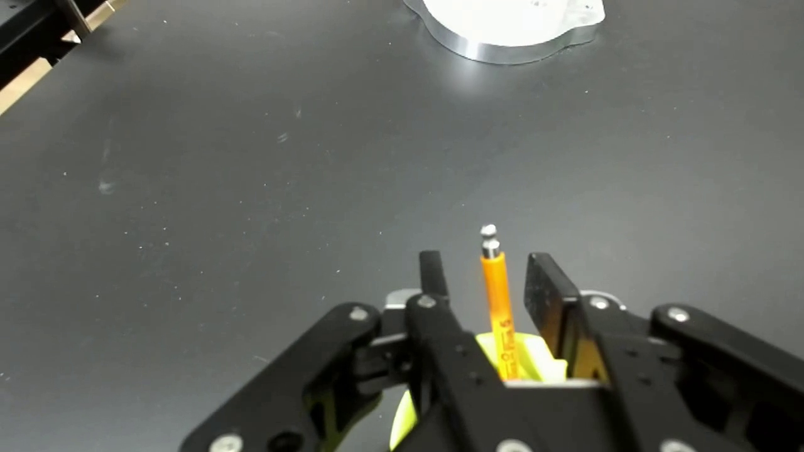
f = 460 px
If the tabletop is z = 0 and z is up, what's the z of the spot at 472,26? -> About 0.7 inches.
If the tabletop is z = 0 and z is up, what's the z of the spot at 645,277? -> About 0.0 inches.
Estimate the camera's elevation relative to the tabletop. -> About 10.4 inches.
